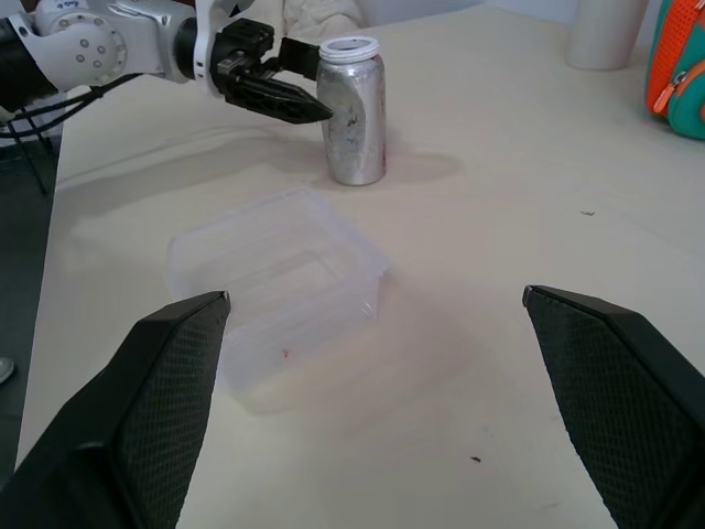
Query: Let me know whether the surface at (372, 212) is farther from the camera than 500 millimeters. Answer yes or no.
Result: No
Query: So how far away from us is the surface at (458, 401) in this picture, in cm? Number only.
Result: 21.2
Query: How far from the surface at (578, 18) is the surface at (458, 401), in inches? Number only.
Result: 22.0
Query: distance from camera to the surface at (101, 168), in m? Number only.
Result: 0.439
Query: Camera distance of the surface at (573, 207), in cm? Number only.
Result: 32.7
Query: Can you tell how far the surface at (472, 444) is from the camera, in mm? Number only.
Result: 194
